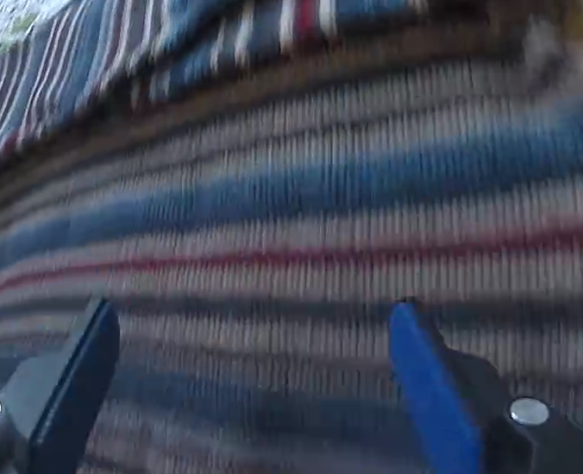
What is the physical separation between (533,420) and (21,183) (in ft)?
1.376

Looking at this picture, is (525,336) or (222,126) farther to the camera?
(222,126)

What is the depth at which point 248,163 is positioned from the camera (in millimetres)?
262

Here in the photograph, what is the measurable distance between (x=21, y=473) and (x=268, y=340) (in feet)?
0.547

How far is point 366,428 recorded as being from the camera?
0.202m

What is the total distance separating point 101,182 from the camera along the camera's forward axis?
1.085ft

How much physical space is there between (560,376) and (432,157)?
9.8 centimetres

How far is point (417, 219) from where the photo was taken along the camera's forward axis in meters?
0.204

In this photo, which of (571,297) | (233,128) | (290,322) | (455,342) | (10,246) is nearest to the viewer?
(571,297)

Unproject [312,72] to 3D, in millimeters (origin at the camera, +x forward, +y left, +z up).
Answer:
(249, -11, 79)

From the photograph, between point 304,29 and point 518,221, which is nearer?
point 518,221

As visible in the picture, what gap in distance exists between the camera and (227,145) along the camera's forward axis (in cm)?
27.3

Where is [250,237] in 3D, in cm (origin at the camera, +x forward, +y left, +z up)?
(25.2, 1.9, 0.0)

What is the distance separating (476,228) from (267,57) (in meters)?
0.138

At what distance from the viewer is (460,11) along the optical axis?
0.203 meters

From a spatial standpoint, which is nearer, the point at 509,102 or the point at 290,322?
the point at 509,102

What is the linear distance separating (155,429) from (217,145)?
15.5 centimetres

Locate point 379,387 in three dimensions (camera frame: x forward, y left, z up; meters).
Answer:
(0.202, -0.035, -0.060)

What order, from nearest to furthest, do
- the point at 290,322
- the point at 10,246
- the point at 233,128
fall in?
the point at 290,322 < the point at 233,128 < the point at 10,246

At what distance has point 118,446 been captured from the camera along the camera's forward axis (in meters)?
0.273

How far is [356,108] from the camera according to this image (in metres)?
0.231

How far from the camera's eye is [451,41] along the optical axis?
0.207 m

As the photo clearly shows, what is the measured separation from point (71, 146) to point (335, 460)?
11.24 inches
